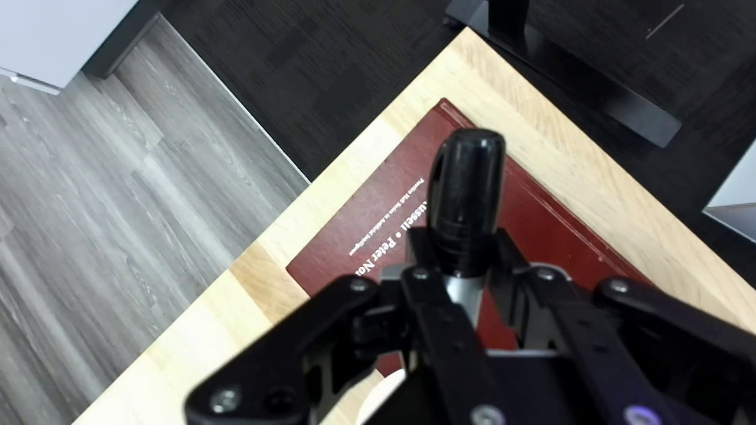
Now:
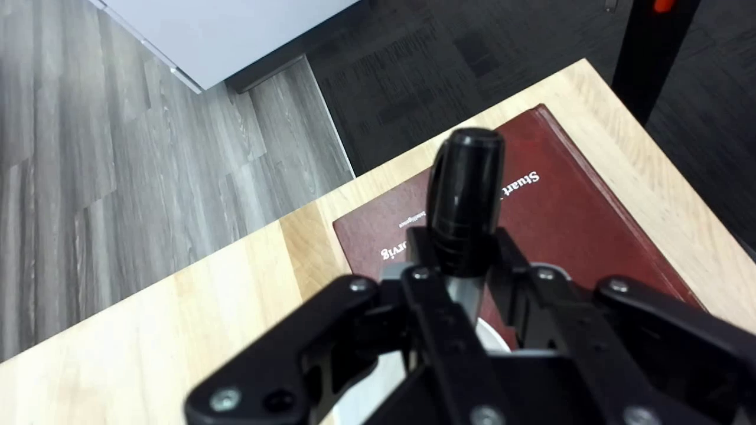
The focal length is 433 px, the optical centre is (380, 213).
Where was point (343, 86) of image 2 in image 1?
[217, 38]
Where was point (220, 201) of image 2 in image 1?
[137, 202]
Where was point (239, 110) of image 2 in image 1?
[113, 98]
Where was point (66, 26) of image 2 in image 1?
out of view
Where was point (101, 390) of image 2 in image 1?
out of view
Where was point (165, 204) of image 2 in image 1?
[78, 224]
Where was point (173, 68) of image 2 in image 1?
[15, 77]
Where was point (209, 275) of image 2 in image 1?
[183, 341]
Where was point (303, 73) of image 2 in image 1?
[166, 35]
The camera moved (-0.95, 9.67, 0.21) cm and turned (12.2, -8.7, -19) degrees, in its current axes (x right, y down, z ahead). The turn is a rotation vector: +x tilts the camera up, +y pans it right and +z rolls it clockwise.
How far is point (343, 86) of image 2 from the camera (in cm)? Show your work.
In image 1: (217, 38)
Lens distortion: small
With the camera's turn undone = (217, 38) rotated by (-12.2, 8.7, 19) degrees = (340, 113)
Parallax in y = 113 - 86 = 27 px
Pixels from centre = 113 - 213 = -100 px
Depth = (focal length · move down - pixels from centre · move ahead) / parallax = (433 · 9.67 - (-100) · 0.21) / 27 = (4187.11 - (-21)) / 27 = 4208.11 / 27 = 155.9 cm
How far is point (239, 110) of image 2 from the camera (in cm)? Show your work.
In image 1: (113, 98)
Lens distortion: small
With the camera's turn undone = (113, 98) rotated by (-12.2, 8.7, 19) degrees = (236, 135)
Parallax in y = 135 - 110 = 25 px
Pixels from centre = 135 - 213 = -78 px
Depth = (focal length · move down - pixels from centre · move ahead) / parallax = (433 · 9.67 - (-78) · 0.21) / 25 = (4187.11 - (-16.38)) / 25 = 4203.49 / 25 = 168.1 cm
